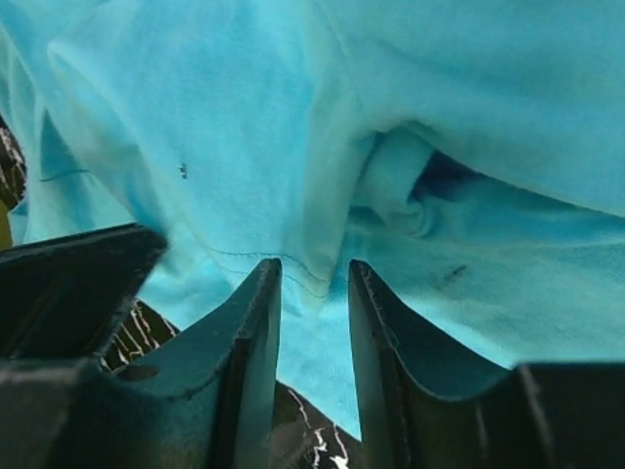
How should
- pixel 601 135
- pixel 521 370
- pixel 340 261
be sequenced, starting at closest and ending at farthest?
pixel 521 370 → pixel 601 135 → pixel 340 261

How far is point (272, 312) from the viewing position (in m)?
0.126

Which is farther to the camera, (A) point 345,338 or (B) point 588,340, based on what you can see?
(A) point 345,338

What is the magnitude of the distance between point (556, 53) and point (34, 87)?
0.637 ft

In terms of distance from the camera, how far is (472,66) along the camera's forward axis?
9.9cm

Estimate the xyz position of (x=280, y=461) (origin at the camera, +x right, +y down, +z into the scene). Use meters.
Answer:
(-0.016, 0.110, 0.266)

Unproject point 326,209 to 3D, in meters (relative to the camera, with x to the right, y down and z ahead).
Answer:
(0.004, -0.006, 0.132)

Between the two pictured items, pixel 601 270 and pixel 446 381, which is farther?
pixel 601 270

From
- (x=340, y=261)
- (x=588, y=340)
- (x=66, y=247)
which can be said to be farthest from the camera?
(x=66, y=247)

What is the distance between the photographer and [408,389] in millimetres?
65

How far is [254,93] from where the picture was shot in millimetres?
132

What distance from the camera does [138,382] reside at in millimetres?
71

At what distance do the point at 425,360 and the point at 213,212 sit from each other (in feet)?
0.279

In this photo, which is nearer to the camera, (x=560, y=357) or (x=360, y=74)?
(x=360, y=74)

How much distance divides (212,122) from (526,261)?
85 millimetres

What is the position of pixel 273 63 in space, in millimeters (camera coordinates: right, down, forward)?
(-9, -41, 127)

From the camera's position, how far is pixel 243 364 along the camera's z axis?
8.3cm

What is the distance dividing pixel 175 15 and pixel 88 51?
1.14 inches

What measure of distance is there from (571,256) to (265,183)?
7.6 centimetres

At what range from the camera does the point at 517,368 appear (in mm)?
36

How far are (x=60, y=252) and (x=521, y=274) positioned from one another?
13.8 cm

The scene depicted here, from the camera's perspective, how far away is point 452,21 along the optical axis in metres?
0.099

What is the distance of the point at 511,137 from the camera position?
0.099m
